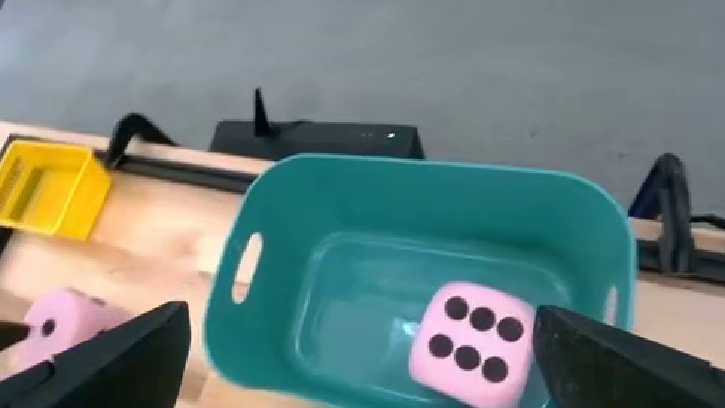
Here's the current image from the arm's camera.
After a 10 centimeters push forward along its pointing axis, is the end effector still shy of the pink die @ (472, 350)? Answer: yes
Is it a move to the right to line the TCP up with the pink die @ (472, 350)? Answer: yes
